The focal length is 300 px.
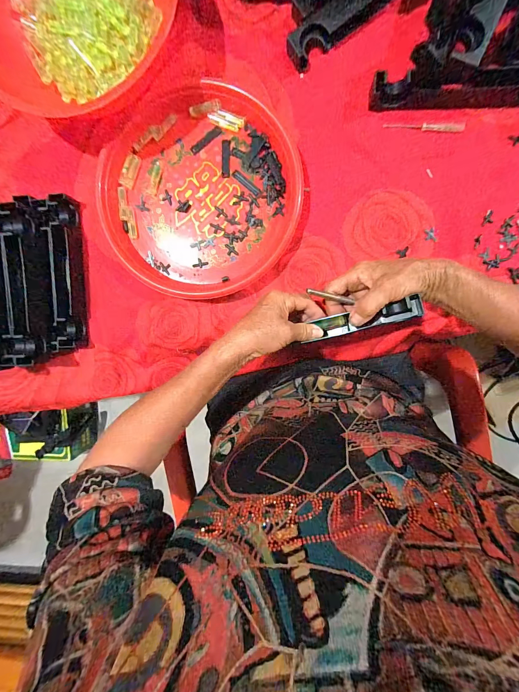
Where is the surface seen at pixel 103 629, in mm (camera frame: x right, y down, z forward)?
(-95, 172, 181)

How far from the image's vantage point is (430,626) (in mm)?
143

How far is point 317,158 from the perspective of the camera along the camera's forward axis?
1.227 feet

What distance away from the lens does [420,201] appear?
1.222 feet

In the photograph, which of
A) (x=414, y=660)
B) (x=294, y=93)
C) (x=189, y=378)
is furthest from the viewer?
(x=294, y=93)

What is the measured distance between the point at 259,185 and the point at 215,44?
7.05 inches

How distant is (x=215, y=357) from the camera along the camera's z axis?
30.1 centimetres

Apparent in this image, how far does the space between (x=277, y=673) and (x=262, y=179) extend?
0.439m

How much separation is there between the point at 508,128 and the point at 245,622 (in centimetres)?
53.6

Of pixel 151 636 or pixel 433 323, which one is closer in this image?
pixel 151 636

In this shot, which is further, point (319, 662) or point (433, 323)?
point (433, 323)

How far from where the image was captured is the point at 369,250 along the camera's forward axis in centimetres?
38.1

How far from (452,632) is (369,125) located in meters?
0.466

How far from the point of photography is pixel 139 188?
0.395 meters

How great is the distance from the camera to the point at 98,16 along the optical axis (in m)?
0.350

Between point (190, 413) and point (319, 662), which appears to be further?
point (190, 413)

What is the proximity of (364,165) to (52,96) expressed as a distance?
402mm

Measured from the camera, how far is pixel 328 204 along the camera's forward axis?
38.1 centimetres

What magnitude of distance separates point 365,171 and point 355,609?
421 mm

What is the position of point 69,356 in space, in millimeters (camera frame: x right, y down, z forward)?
(-261, 14, 413)

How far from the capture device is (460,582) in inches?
6.33

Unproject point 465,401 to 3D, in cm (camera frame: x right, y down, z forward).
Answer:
(27.1, 7.3, 39.3)

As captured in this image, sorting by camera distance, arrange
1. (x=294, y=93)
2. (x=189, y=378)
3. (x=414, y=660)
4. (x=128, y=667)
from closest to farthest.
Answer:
(x=414, y=660) < (x=128, y=667) < (x=189, y=378) < (x=294, y=93)
